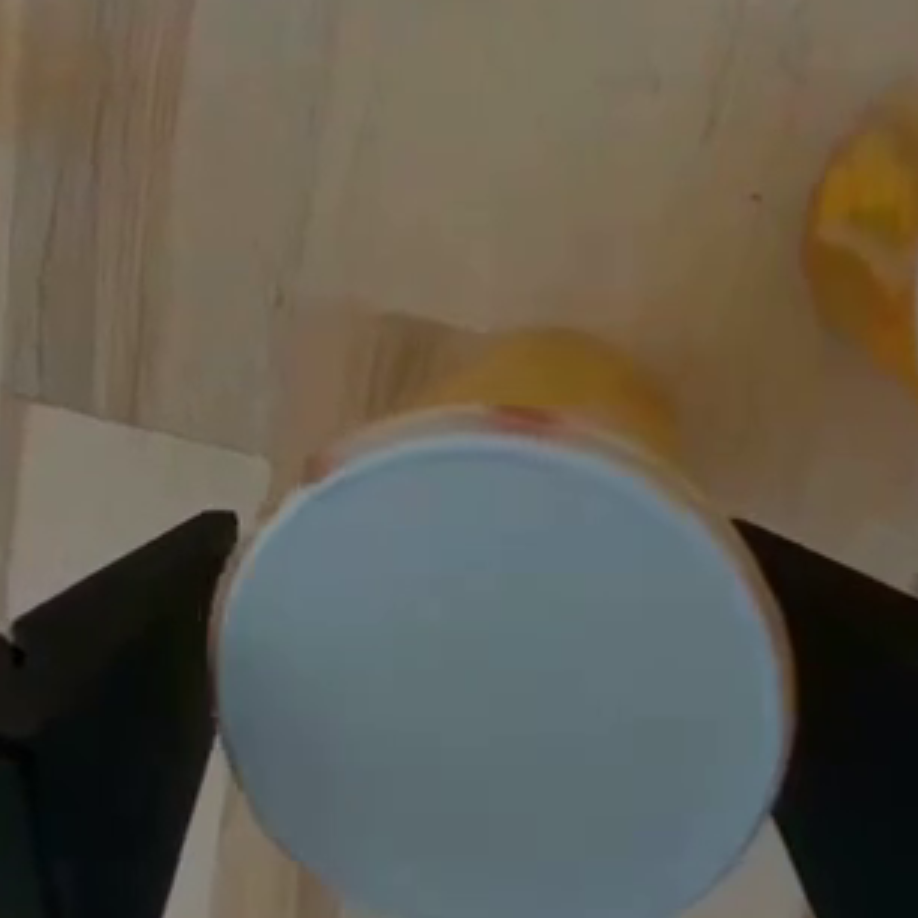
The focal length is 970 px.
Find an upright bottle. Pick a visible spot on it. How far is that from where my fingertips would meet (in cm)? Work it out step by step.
Where the fingertips would meet: pixel (490, 572), depth ≈ 11.0 cm
Upright bottle: pixel (490, 664), depth ≈ 7.3 cm
Ahead = object depth - fingertip depth = 7.3 - 11.0 = -3.7 cm
Right of the fingertips ≈ -0.3 cm
Down from the fingertips ≈ 0.1 cm
Distance = √(ahead² + right² + down²) = √((-3.7)² + (-0.3)² + 0.1²) = 3.7 cm
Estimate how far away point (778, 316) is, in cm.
13.0
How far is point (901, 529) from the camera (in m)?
0.133
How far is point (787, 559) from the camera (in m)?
0.093
